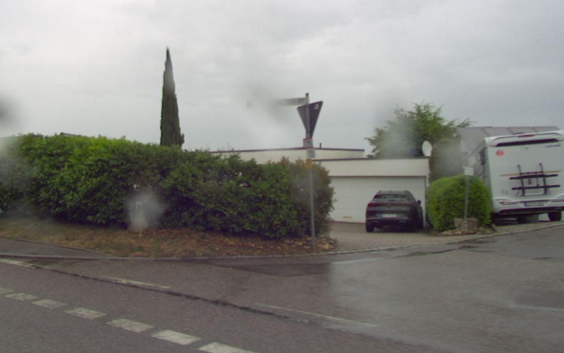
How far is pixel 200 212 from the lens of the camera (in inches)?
424

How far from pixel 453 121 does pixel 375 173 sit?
965cm

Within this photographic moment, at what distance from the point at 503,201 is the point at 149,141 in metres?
11.7

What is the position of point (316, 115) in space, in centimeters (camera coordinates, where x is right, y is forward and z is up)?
(65, 1069, 116)

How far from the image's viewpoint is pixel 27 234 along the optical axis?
1186 cm

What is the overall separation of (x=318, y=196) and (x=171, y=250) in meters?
3.33

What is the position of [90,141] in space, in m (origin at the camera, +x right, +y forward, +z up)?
(-4.73, 12.53, 0.84)

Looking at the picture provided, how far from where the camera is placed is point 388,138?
32.3 m

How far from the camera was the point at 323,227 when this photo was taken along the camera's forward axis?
11090mm

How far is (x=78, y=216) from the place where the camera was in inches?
465

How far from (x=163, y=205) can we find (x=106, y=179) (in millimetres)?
1386

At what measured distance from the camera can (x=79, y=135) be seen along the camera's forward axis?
44.1 feet

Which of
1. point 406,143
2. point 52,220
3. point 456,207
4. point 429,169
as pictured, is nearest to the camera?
point 52,220

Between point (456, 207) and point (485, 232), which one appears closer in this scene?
point (485, 232)

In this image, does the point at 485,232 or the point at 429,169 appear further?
the point at 429,169

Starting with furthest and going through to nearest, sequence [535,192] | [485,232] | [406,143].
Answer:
[406,143]
[535,192]
[485,232]

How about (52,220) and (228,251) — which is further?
(52,220)

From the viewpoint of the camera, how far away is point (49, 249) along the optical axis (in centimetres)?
1038

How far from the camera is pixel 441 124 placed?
31731 mm

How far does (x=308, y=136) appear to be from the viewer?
35.6ft

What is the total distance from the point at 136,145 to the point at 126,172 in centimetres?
83

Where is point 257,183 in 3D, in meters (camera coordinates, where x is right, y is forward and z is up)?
(-0.51, 10.64, -0.13)

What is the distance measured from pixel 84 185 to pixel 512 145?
13.6 metres
